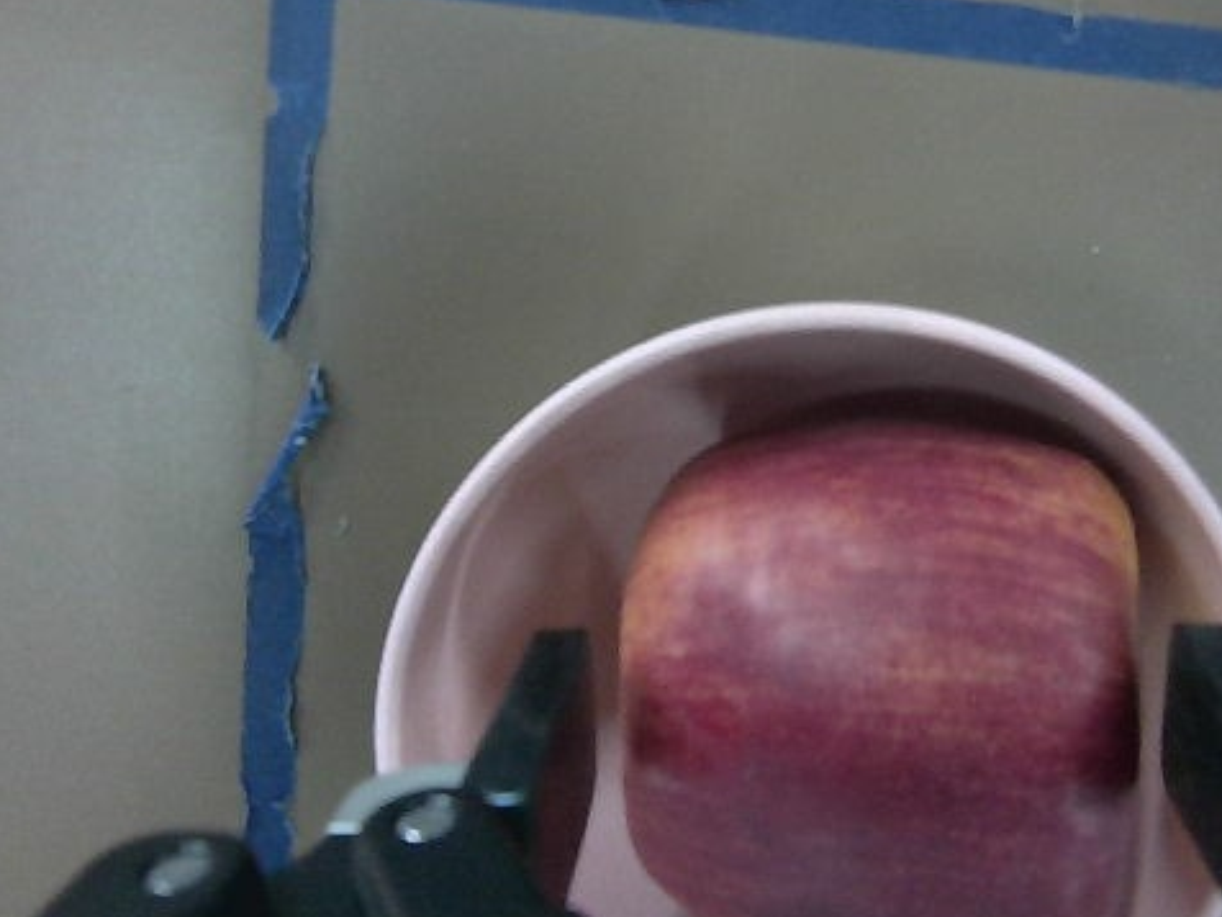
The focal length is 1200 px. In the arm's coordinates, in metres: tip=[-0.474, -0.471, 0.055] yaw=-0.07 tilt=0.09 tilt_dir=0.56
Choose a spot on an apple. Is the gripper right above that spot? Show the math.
Apple: at (881, 733)
Where the gripper would land: (877, 687)
Offset right in the picture ~ -0.002 m
Offset up in the picture ~ 0.003 m
Picture right, in the arm's axes = (cos(yaw), sin(yaw)) = (cos(-0.07), sin(-0.07)) = (0.998, -0.070)
Picture up, in the arm's axes = (-sin(yaw), cos(yaw)) = (0.070, 0.998)
Move = offset right * picture right + offset up * picture up = -0.002 * (0.998, -0.070) + 0.003 * (0.070, 0.998) = (-0.002, 0.003) m
Goal = tip + move = (-0.474, -0.471) + (-0.002, 0.003) = (-0.476, -0.468) m
Distance to move = sqrt((-0.002)**2 + 0.003**2) = 0.004 m
Lined up (within 0.02 m)? 0.004 < 0.02, so yes
